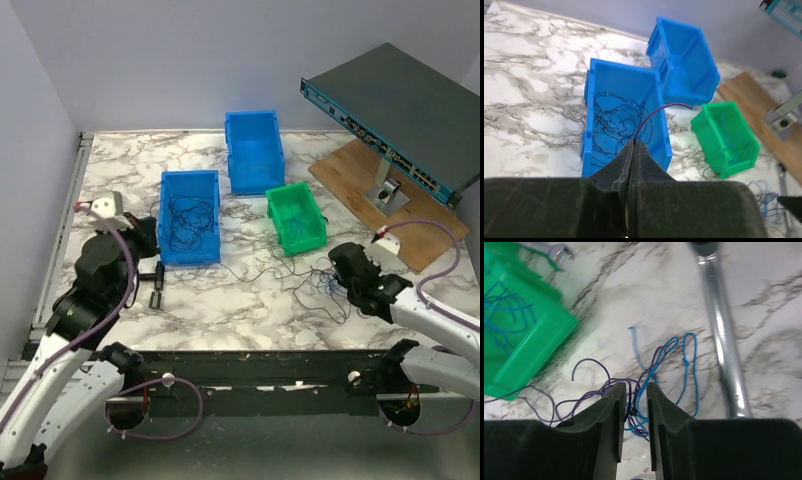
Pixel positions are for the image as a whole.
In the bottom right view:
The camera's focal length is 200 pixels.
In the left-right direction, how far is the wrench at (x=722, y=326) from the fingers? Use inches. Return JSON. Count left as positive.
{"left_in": -3.1}
